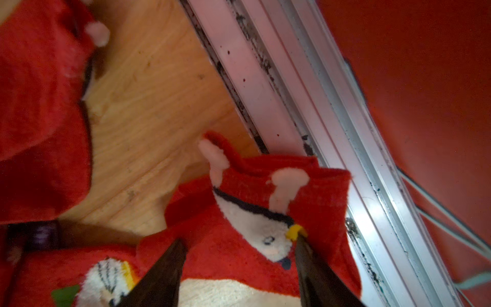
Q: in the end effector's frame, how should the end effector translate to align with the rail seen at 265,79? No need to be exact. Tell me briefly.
Roughly 2 centimetres right and 8 centimetres up.

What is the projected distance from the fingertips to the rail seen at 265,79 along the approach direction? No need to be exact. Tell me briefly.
The rail seen at 265,79 is 6 centimetres ahead.

